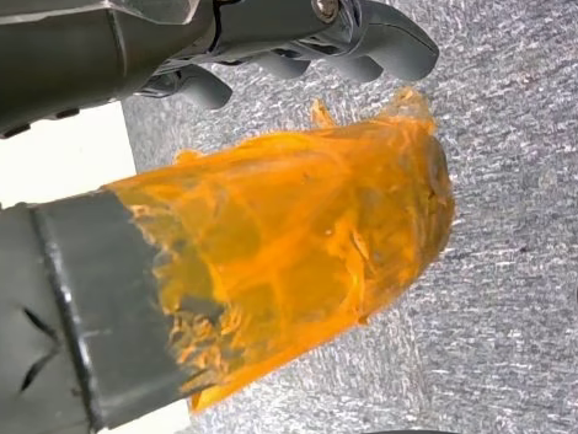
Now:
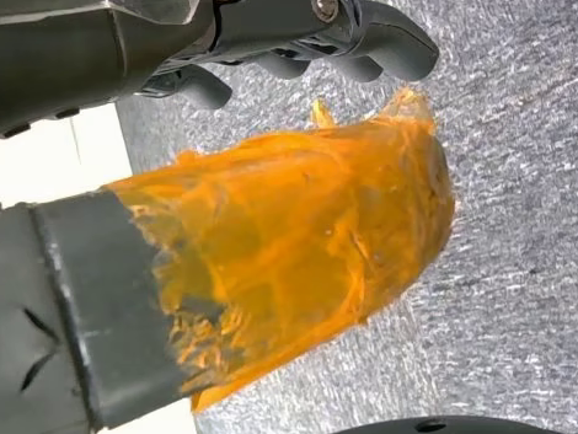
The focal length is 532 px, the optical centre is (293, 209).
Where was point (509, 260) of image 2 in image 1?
[501, 236]
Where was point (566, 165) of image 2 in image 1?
[566, 147]
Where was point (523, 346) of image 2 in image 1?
[507, 320]
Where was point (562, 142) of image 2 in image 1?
[565, 123]
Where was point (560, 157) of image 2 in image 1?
[561, 139]
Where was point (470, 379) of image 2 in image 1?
[452, 348]
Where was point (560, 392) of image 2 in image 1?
[538, 367]
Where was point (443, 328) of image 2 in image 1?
[429, 298]
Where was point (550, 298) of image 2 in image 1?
[538, 276]
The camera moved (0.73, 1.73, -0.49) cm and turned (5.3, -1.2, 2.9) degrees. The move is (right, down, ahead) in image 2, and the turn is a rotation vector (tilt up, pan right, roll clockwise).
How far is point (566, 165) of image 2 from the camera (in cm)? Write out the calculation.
Match in image 1: (566, 147)
Lens distortion: small
Without the rotation = (566, 147) rotated by (-5.3, 1.2, -2.9) degrees = (576, 182)
Disparity in y = 182 - 165 = 17 px
Pixels from centre = 182 - 209 = -27 px
Depth = (focal length * move down - pixels from centre * move ahead) / disparity = (532 * 1.73 - (-27) * (-0.49)) / 17 = (920.36 - 13.23) / 17 = 907.13 / 17 = 53.4 cm
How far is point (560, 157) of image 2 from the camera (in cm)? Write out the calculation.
Match in image 1: (561, 139)
Lens distortion: small
Without the rotation = (561, 139) rotated by (-5.3, 1.2, -2.9) degrees = (570, 174)
Disparity in y = 174 - 157 = 17 px
Pixels from centre = 174 - 209 = -35 px
Depth = (focal length * move down - pixels from centre * move ahead) / disparity = (532 * 1.73 - (-35) * (-0.49)) / 17 = (920.36 - 17.15) / 17 = 903.21 / 17 = 53.1 cm
